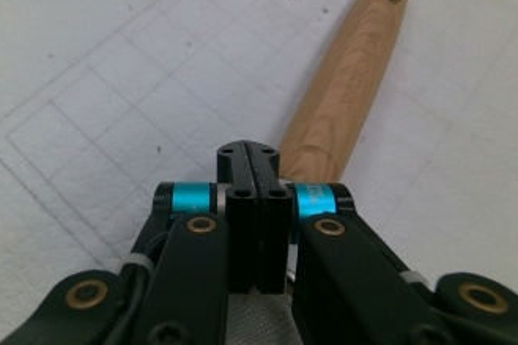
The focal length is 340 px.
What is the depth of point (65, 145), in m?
0.119
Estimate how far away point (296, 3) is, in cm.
15.1
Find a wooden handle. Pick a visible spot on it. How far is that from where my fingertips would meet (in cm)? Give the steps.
Where the fingertips would meet: pixel (241, 178), depth ≈ 11.4 cm
Wooden handle: pixel (336, 103), depth ≈ 11.2 cm
Ahead = object depth - fingertip depth = 11.2 - 11.4 = -0.2 cm
Right of the fingertips ≈ 3.1 cm
Down from the fingertips ≈ -2.5 cm
Straight-line distance = sqrt(ahead^2 + right^2 + down^2) = sqrt((-0.2)^2 + 3.1^2 + (-2.5)^2) = 4.0 cm
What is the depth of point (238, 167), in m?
0.087
